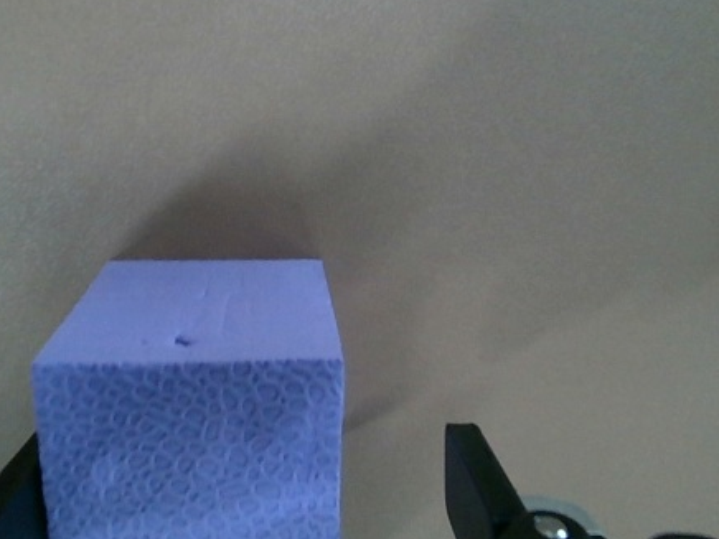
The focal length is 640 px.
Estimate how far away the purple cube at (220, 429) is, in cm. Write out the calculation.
Real span ≈ 5.5 cm
Edge pixels: (38, 429), (340, 429)
Span in pixels = 340 − 38 = 302 px
Depth = focal length × real span / span in pixels = 640 × 5.5 / 302 = 11.7 cm
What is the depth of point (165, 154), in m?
0.168
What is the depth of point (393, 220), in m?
0.175
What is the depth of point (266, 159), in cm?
17.0
